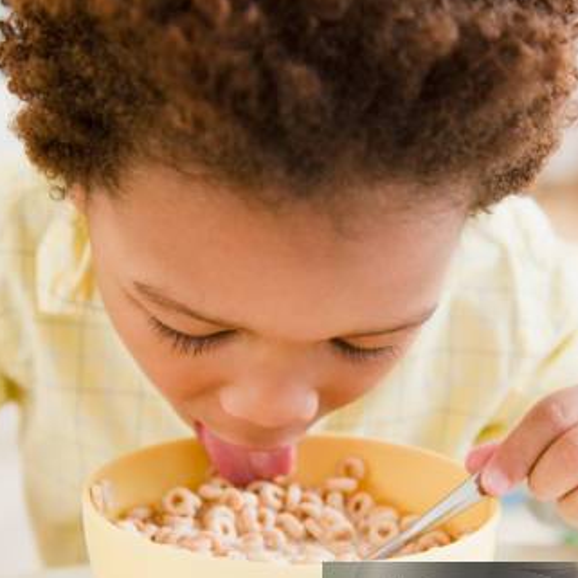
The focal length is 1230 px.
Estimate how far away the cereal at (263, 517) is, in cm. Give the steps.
Edges: (145, 535), (449, 526)
Physical size ≈ 16.8 cm
Apparent size = sqrt((449 - 145)^2 + (535 - 526)^2) = 304 px
Depth = focal length * physical size / apparent size = 1230 * 16.8 / 304 = 68.0 cm
